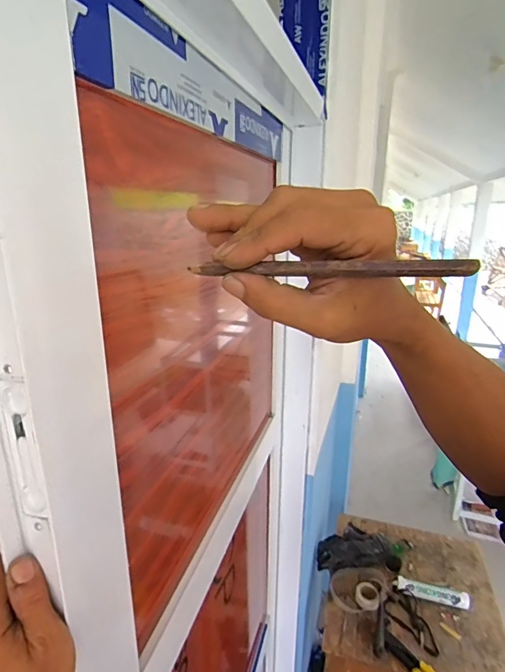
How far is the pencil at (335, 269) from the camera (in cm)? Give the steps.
Edge pixels: (188, 268), (481, 268)
Real size across the line of sight ≈ 16.4 cm
Size in pixels = 481 - 188 = 293 px
Focal length ≈ 410 px
Depth = focal length × real size / size in pixels = 410 × 16.4 / 293 = 22.9 cm
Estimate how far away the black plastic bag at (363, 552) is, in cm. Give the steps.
Edge pixels: (316, 561), (400, 547)
Real size across the line of sight ≈ 30.9 cm
Size in pixels = √((400 - 316)² + (561 - 547)²) = 85 px
Depth = focal length × real size / size in pixels = 410 × 30.9 / 85 = 149.0 cm
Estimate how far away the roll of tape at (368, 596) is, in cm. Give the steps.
Edge pixels: (367, 581), (367, 611)
Real size across the line of sight ≈ 9.8 cm
Size in pixels = 611 - 581 = 30 px
Depth = focal length × real size / size in pixels = 410 × 9.8 / 30 = 133.9 cm
